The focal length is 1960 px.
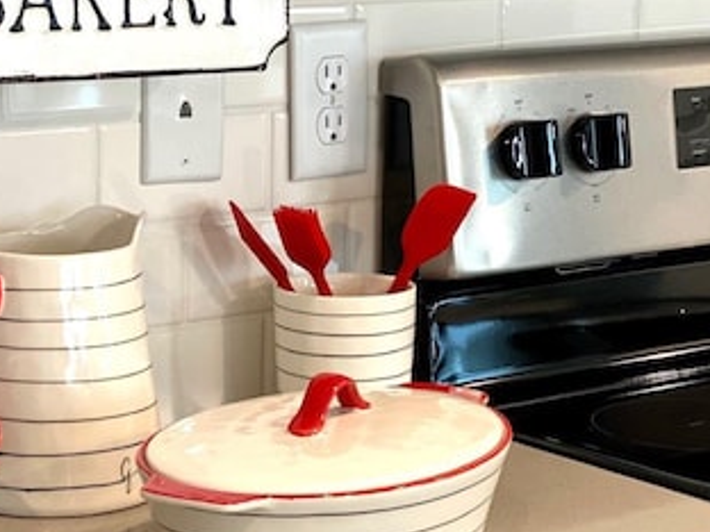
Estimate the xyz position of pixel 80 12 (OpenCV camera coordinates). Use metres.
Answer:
(-0.19, -0.17, 1.33)

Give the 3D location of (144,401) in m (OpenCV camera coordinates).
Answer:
(-0.14, 0.09, 1.33)

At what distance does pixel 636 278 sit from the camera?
171cm

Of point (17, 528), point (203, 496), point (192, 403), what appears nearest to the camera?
point (203, 496)

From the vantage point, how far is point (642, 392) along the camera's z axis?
169cm

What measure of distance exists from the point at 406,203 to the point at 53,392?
42cm

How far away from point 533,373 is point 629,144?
21 cm

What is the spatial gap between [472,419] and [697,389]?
534mm

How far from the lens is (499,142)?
1.57 metres

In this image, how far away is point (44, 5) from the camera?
51.5 inches

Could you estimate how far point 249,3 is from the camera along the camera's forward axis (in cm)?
142

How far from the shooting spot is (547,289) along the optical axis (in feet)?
5.40

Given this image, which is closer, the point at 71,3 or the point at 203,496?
the point at 203,496

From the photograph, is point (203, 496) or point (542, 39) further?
point (542, 39)

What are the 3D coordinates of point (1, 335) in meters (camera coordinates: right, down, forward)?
(-0.23, 0.05, 1.29)

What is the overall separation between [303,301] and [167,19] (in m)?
0.23

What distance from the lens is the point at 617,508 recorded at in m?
1.33

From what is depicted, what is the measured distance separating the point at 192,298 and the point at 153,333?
4cm

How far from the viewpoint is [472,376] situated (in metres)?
1.60

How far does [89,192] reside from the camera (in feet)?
4.75

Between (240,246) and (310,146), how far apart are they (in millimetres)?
102

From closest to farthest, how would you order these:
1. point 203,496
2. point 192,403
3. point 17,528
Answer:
point 203,496 → point 17,528 → point 192,403
